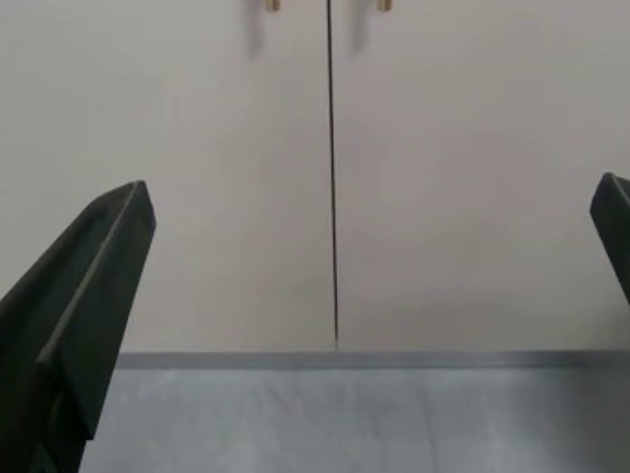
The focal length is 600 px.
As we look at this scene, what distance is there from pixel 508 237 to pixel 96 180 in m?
0.391

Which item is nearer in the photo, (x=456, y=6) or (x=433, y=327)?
(x=456, y=6)

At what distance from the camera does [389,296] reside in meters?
0.648

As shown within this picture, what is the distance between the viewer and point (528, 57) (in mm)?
454

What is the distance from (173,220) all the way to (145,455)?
33.5 cm

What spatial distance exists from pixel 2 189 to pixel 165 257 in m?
0.158

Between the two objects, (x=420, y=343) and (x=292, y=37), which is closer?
(x=292, y=37)

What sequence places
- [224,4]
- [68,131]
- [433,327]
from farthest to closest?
[433,327], [68,131], [224,4]

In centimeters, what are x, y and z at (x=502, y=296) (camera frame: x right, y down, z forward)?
(20.4, 6.4, 65.1)

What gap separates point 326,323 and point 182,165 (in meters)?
0.256

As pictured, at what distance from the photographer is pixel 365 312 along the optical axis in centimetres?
66.7

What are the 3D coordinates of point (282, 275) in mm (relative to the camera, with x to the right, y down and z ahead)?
(-33, 40, 622)

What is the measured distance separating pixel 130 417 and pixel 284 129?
466 mm

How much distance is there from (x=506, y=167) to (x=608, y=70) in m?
0.114

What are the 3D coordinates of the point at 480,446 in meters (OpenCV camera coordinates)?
(0.204, 0.258, 0.740)

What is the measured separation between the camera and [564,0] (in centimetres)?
42.3

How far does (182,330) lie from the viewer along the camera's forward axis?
0.683 meters

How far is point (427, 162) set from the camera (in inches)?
20.59

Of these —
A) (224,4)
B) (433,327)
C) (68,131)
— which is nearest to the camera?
(224,4)

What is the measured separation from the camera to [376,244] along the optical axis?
1.948ft

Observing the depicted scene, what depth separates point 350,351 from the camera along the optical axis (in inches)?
28.04

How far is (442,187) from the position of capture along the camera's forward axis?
54.3 cm

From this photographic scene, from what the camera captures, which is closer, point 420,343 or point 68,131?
point 68,131
